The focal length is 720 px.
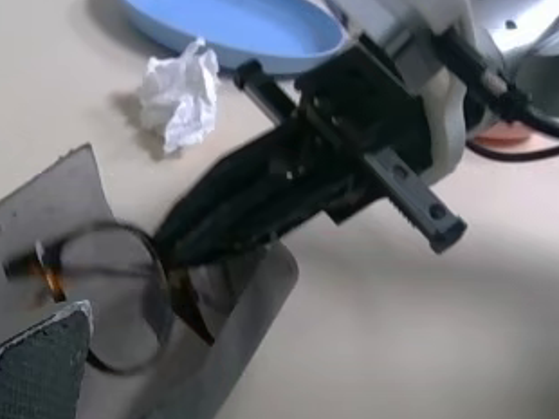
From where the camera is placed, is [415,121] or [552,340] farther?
[552,340]

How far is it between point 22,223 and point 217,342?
0.095 meters

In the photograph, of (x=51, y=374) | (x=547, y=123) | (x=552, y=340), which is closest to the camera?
(x=51, y=374)

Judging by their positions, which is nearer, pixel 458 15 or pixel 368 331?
pixel 458 15

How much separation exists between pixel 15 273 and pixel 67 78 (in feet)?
0.719

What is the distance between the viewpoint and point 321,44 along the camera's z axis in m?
0.608

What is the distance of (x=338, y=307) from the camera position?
12.91 inches

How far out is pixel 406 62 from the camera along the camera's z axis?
23.7 cm

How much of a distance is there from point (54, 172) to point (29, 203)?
0.020 meters

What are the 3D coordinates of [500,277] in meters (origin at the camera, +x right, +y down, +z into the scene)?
(0.122, 0.038, 0.394)

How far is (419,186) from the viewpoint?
0.256 m

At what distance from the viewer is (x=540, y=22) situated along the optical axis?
284mm

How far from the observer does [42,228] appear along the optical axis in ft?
0.925

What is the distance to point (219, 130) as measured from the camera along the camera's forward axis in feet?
1.481

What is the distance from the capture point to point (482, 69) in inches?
8.84

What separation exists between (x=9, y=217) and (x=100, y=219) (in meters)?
0.047

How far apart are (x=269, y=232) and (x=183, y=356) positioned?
6.0 cm

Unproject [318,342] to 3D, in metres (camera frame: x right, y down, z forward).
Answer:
(0.017, 0.057, 0.304)

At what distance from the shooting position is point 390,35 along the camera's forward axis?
0.228 metres

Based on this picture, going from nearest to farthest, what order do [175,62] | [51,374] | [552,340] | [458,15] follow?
1. [51,374]
2. [458,15]
3. [552,340]
4. [175,62]

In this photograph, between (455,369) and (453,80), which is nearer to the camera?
(453,80)

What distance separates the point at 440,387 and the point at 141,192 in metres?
0.176

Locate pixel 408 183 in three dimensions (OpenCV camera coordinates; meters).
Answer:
(0.046, -0.009, 0.256)
